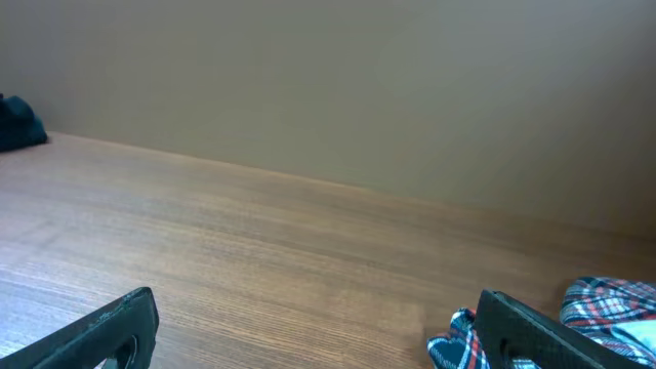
For the fingertips to be even with the plaid shirt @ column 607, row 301, the arm must advance 0.187m.
To be in line with the plaid shirt, the fingertips should slide 0.289m right.
